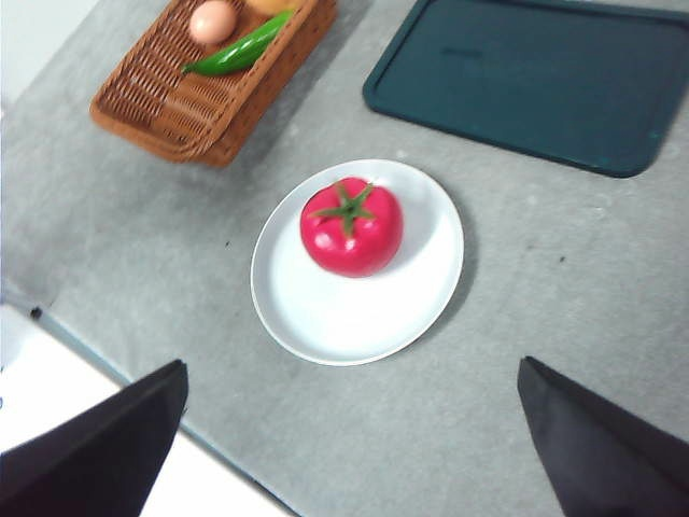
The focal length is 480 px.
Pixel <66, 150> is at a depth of 62.1 centimeters.
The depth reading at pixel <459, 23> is 48.6 centimeters.
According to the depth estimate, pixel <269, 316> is 41.1 centimeters from the camera.
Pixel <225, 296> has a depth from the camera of 45.0 centimeters.
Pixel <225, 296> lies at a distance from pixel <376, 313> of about 15.0 centimeters.
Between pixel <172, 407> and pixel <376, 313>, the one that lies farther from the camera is pixel <376, 313>.
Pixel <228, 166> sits 51.5 centimeters from the camera.
